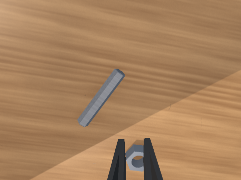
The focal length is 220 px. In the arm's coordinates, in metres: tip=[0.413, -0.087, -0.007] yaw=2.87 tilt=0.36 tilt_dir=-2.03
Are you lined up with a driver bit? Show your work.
Driver bit: pixel (100, 97)
Where the gripper would land: (127, 97)
Gap right in the picture ≈ -0.018 m
Gap up in the picture ≈ 0.005 m
Picture right, in the arm's axes = (cos(yaw), sin(yaw)) = (cos(2.87), sin(2.87)) = (-0.963, 0.268)
Picture up, in the arm's axes = (-sin(yaw), cos(yaw)) = (-0.268, -0.963)
Move = gap right · picture right + gap up · picture up = -0.018 · (-0.963, 0.268) + 0.005 · (-0.268, -0.963) = (0.016, -0.010) m
New position = tip + move = (0.413, -0.087) + (0.016, -0.010) = (0.429, -0.097) m
Distance to move = √(0.016² + (-0.010)²) = 0.019 m
Lined up (within 0.02 m)? 0.019 < 0.02, so yes
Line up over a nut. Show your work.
Nut: pixel (135, 162)
Where the gripper would land: (127, 97)
Gap right in the picture ≈ 0.004 m
Gap up in the picture ≈ -0.051 m
Picture right, in the arm's axes = (cos(yaw), sin(yaw)) = (cos(2.87), sin(2.87)) = (-0.963, 0.268)
Picture up, in the arm's axes = (-sin(yaw), cos(yaw)) = (-0.268, -0.963)
Move = gap right · picture right + gap up · picture up = 0.004 · (-0.963, 0.268) + (-0.051) · (-0.268, -0.963) = (0.010, 0.050) m
New position = tip + move = (0.413, -0.087) + (0.010, 0.050) = (0.423, -0.037) m
Distance to move = √(0.010² + 0.050²) = 0.051 m
Lined up before the move (within 0.02 m)? 0.051 ≥ 0.02, so no
